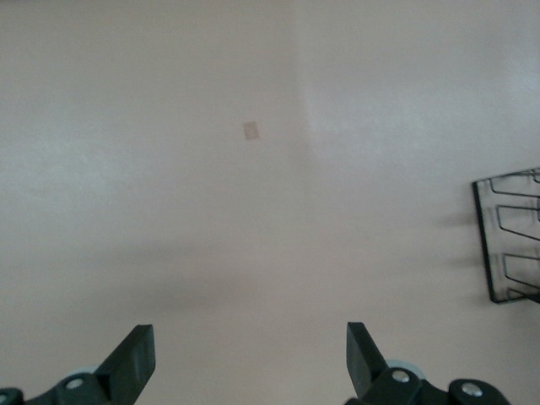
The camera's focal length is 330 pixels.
Estimate the distance from the camera to the point at (395, 37).
A: 300 millimeters
B: 549 millimeters
B
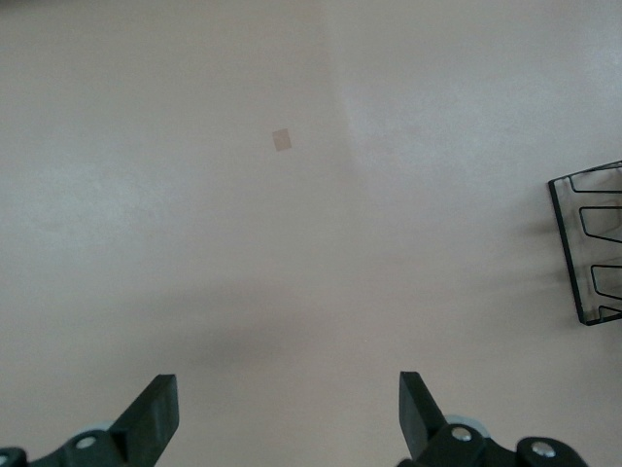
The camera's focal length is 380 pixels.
Estimate the distance from the camera to the point at (273, 409).
A: 379 millimeters
B: 595 millimeters
B
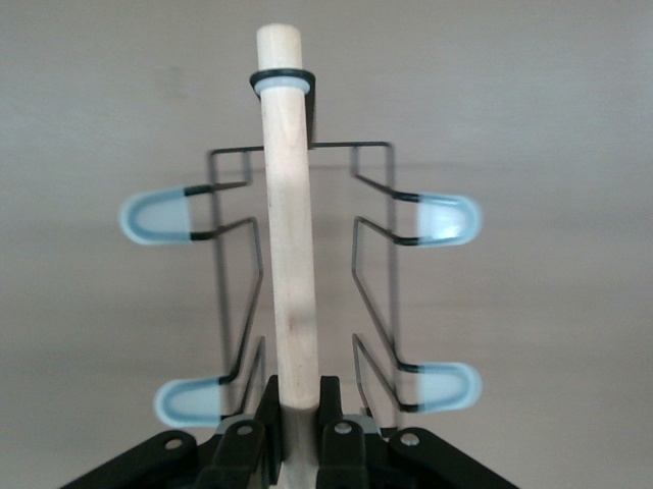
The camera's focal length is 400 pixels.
Estimate the distance from the camera to the point at (408, 18).
A: 597 millimeters
B: 1557 millimeters
C: 964 millimeters
D: 369 millimeters
D
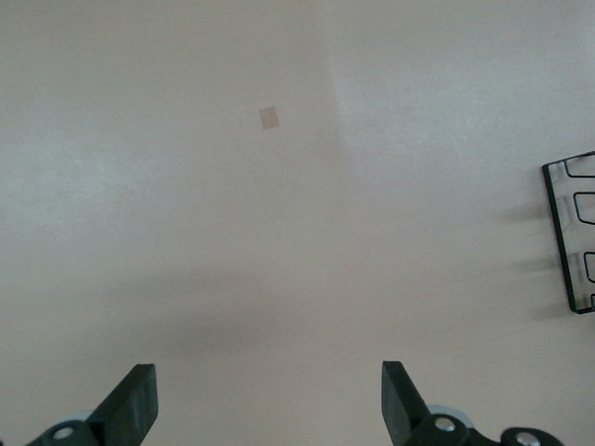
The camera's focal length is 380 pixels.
Estimate the distance from the camera to the point at (386, 299).
A: 568 millimeters
B: 1206 millimeters
C: 2559 millimeters
A
